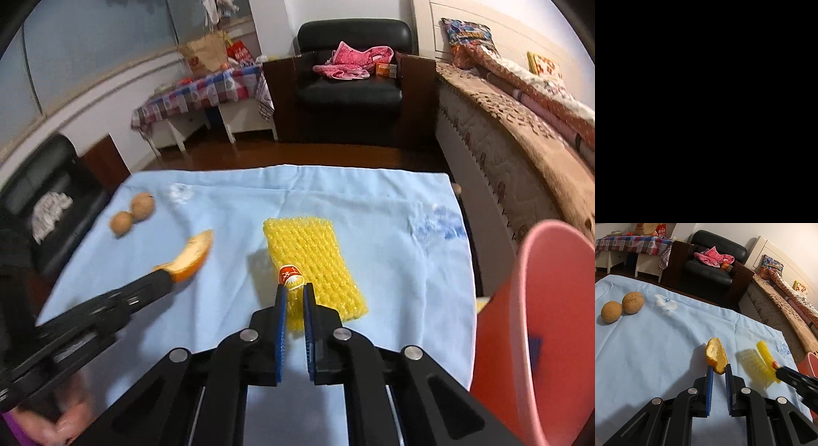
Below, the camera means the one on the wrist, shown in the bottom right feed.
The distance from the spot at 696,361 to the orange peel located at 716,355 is 3.0 cm.
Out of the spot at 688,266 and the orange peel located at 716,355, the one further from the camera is the spot at 688,266.
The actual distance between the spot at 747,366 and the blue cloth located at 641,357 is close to 15.9 cm.
